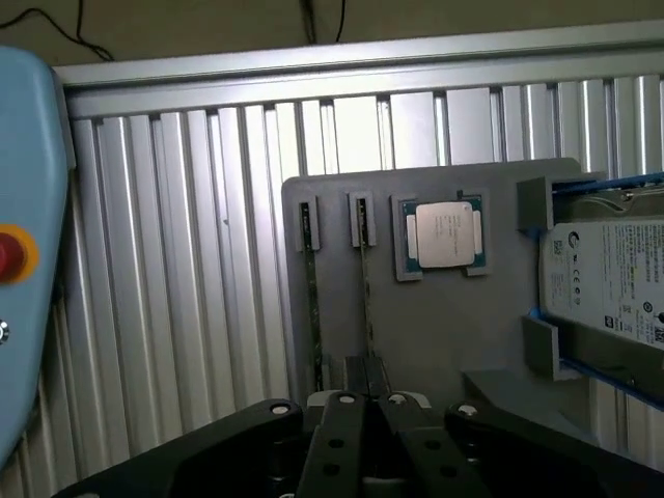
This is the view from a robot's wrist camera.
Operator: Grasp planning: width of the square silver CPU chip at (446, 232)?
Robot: 3.7 cm wide.
